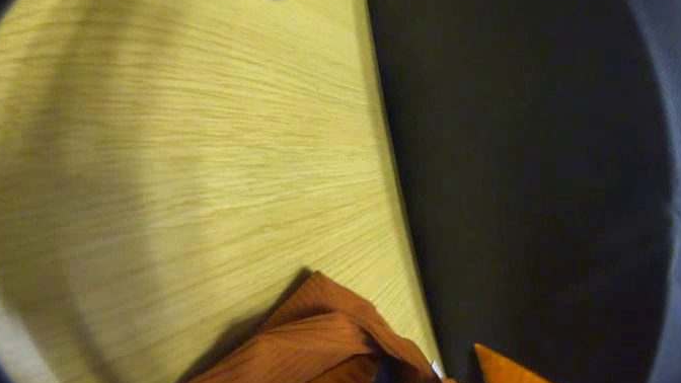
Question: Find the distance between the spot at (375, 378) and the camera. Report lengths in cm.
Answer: Approx. 9.9 cm

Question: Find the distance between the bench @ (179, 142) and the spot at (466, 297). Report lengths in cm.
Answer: Approx. 22.9 cm

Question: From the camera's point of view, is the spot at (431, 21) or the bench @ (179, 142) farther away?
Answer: The spot at (431, 21)

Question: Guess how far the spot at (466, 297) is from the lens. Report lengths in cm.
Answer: Approx. 22.8 cm

